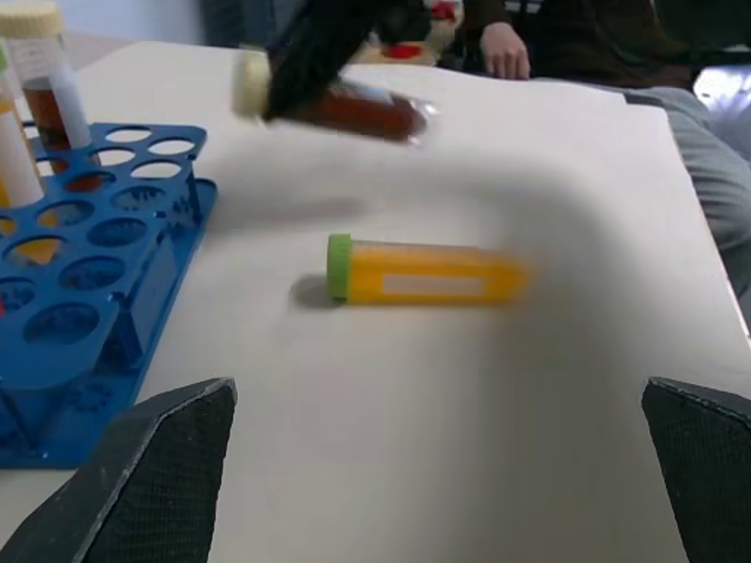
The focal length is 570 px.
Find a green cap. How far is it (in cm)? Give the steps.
Pixel: (341, 242)
Opposite edges: (339, 233), (339, 298)
Size in the image = 298 - 233 = 65 px
True size ≈ 3.0 cm
Depth = focal length × true size / size in the image = 570 × 3.0 / 65 = 26.3 cm
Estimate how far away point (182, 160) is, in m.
0.281
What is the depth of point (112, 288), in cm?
20.5
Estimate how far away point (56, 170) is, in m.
0.287
